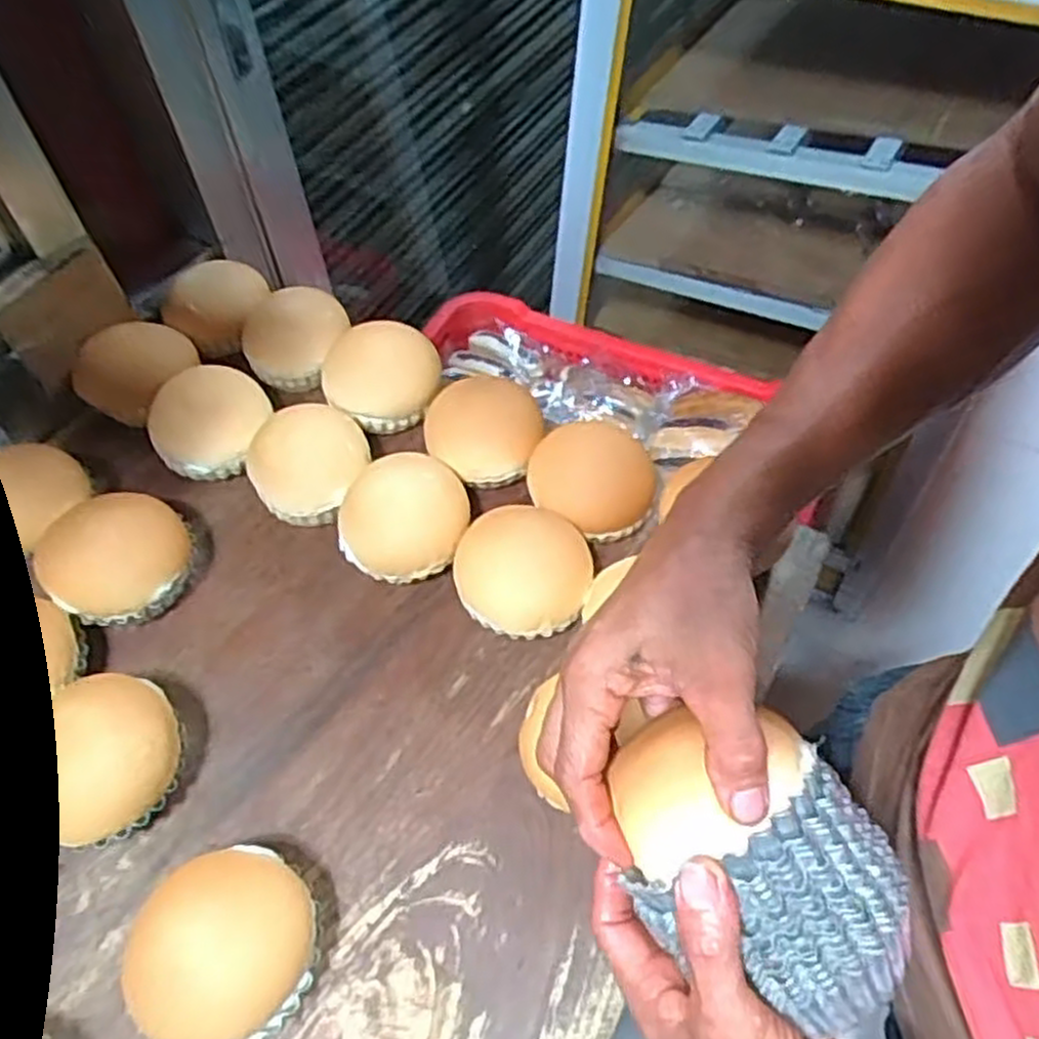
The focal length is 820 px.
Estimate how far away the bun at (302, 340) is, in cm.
69.9
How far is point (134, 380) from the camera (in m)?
0.641
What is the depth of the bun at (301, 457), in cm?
62.4
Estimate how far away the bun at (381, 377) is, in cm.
66.7
